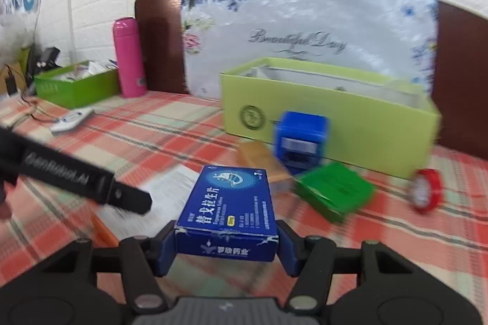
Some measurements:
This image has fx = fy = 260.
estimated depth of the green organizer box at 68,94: 20.6 in
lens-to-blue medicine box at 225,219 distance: 4.9 in
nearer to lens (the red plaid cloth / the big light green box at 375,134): the big light green box
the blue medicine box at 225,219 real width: 1.8 in
